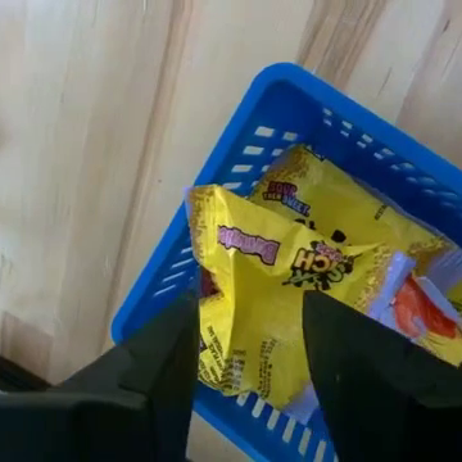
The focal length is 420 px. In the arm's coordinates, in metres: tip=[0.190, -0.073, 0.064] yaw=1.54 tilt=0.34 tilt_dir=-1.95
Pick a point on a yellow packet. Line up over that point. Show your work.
Yellow packet: pixel (268, 261)
Spot straight below the gripper: (271, 277)
Offset right in the picture ≈ 0.000 m
Offset up in the picture ≈ 0.006 m
Picture right, in the arm's axes = (cos(yaw), sin(yaw)) = (cos(1.54), sin(1.54)) = (0.031, 1.000)
Picture up, in the arm's axes = (-sin(yaw), cos(yaw)) = (-1.000, 0.031)
Move = offset right × picture right + offset up × picture up = 0.000 × (0.031, 1.000) + 0.006 × (-1.000, 0.031) = (-0.006, 0.000) m
Target = tip + move = (0.190, -0.073) + (-0.006, 0.000) = (0.184, -0.073) m
Distance to move = √((-0.006)² + 0.000²) = 0.006 m
Lined up to begin with (within 0.02 m)? 0.006 < 0.02, so yes
